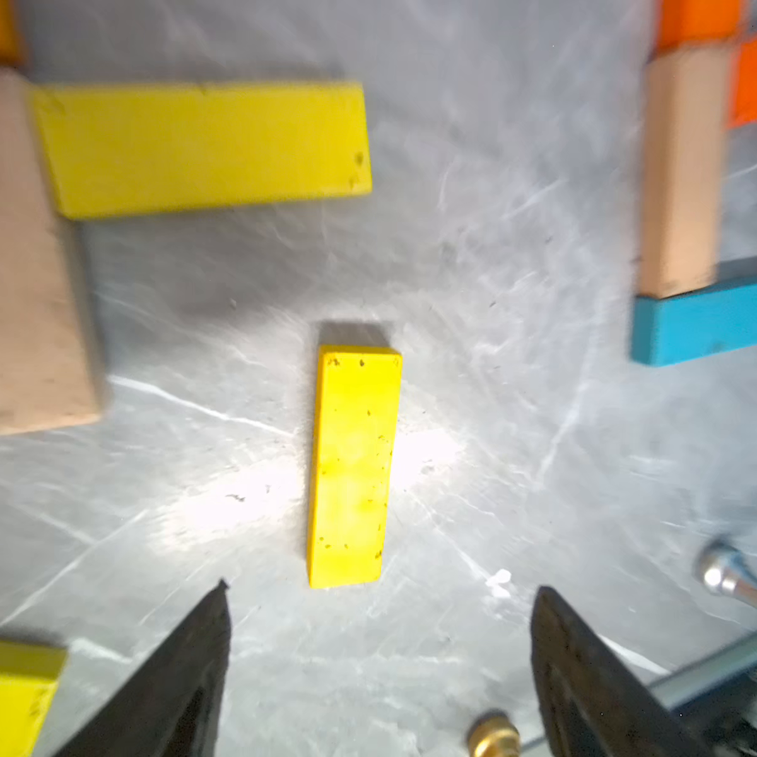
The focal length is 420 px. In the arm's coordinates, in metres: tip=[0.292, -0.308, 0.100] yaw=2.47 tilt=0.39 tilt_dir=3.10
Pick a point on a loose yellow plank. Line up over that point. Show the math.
Loose yellow plank: at (353, 465)
Where the gripper would land: (327, 473)
Gap right in the picture ≈ 0.010 m
Gap up in the picture ≈ 0.002 m
Picture right, in the arm's axes = (cos(yaw), sin(yaw)) = (cos(2.47), sin(2.47)) = (-0.783, 0.622)
Picture up, in the arm's axes = (-sin(yaw), cos(yaw)) = (-0.622, -0.783)
Move = gap right × picture right + gap up × picture up = 0.010 × (-0.783, 0.622) + 0.002 × (-0.622, -0.783) = (-0.009, 0.005) m
Target = tip + move = (0.292, -0.308) + (-0.009, 0.005) = (0.283, -0.303) m
Distance to move = √((-0.009)² + 0.005²) = 0.010 m
Lined up before the move (within 0.02 m)? 0.010 < 0.02, so yes
